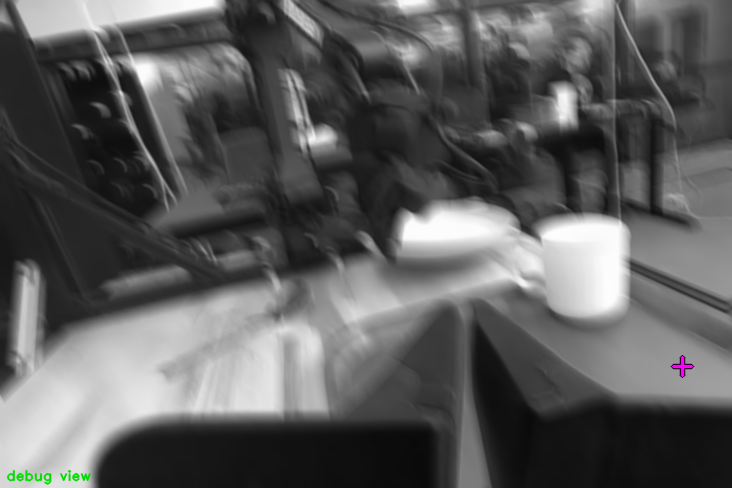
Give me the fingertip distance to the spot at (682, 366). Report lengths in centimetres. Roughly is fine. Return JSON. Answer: {"result_cm": 35}
